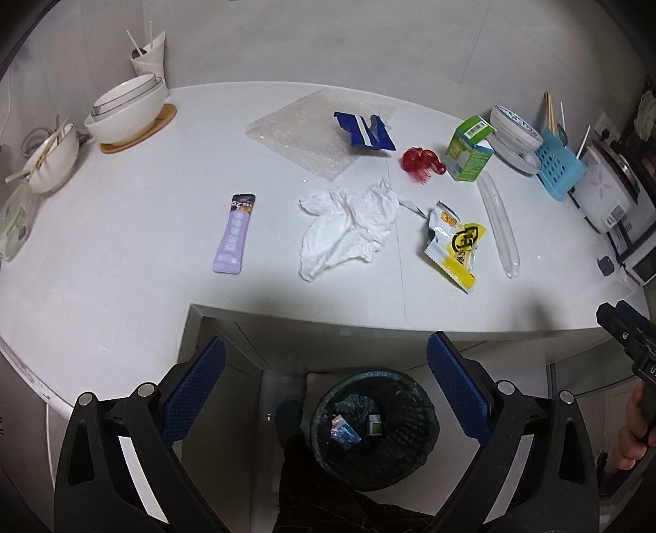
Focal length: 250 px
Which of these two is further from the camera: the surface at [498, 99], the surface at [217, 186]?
surface at [498, 99]

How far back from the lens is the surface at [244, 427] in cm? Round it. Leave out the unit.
61

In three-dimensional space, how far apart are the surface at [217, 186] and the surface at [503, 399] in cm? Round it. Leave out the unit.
33

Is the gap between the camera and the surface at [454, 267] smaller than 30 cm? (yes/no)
Yes.

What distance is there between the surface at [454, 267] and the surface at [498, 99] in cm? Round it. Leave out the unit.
55

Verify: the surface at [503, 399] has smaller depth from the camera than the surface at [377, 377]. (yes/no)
Yes.

